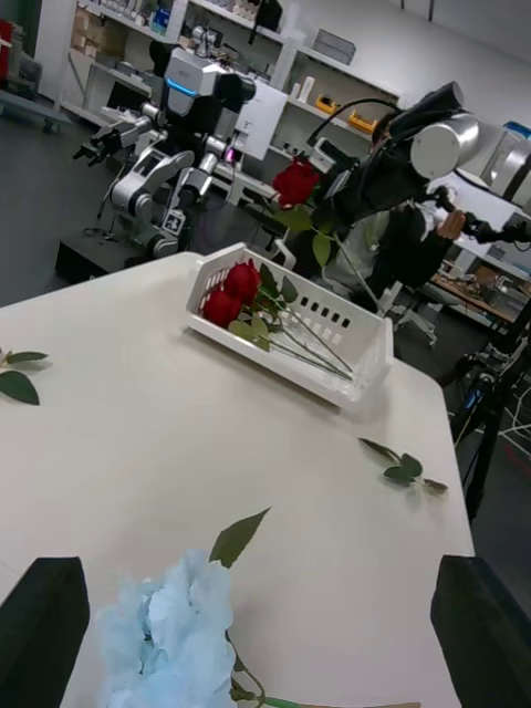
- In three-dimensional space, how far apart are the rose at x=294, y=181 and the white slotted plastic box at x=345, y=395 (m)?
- 0.363 m
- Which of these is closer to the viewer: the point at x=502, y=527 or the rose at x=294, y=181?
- the rose at x=294, y=181
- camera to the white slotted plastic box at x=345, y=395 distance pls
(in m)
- 0.715 m
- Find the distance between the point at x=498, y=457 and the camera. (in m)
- 2.765 m
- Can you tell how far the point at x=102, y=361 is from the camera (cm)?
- 59.5 cm
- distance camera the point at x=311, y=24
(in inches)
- 205.3 in
